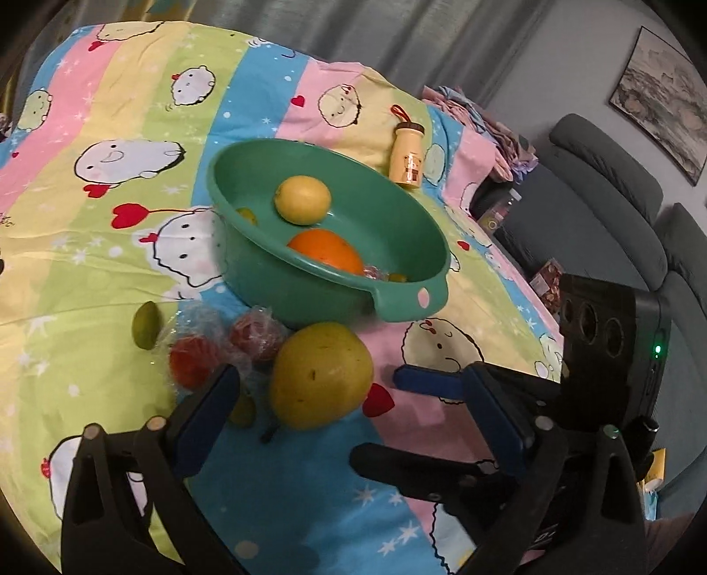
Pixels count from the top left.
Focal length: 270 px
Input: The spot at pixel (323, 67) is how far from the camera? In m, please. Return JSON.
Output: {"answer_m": 0.398}
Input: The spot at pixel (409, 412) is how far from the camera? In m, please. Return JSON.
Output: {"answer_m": 0.181}
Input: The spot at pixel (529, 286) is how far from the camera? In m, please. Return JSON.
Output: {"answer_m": 0.597}
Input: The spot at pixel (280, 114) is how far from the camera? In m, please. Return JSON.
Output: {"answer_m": 0.395}
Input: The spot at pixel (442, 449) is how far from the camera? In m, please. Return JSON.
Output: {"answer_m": 0.166}
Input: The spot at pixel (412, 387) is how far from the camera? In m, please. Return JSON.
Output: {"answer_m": 0.176}
